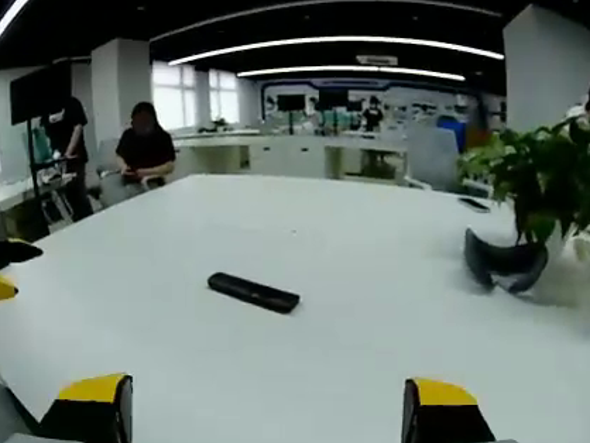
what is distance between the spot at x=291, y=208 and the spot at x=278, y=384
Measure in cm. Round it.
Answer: 60
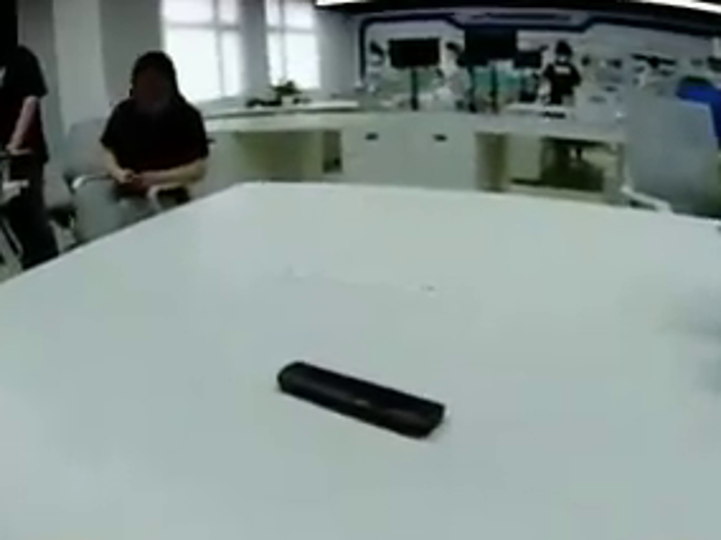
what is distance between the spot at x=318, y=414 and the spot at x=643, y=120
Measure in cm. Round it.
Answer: 172
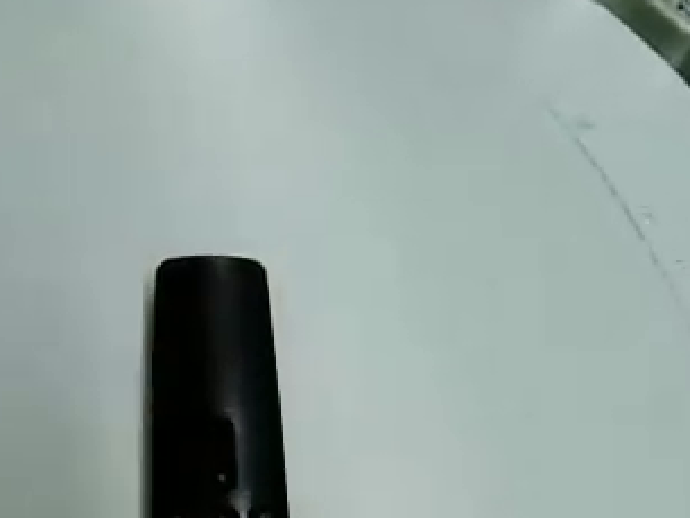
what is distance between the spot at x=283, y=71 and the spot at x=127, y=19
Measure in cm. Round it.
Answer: 12
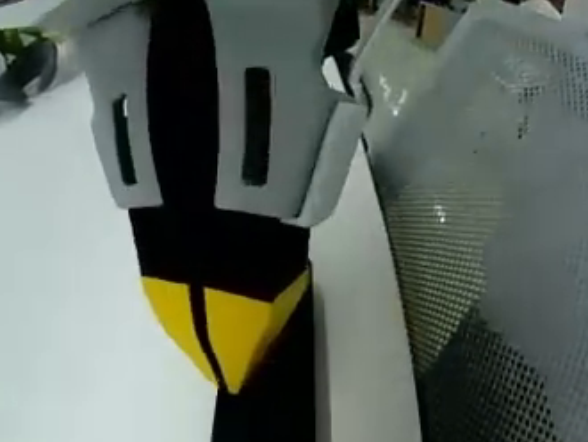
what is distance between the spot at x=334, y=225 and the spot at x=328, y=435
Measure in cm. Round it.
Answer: 13
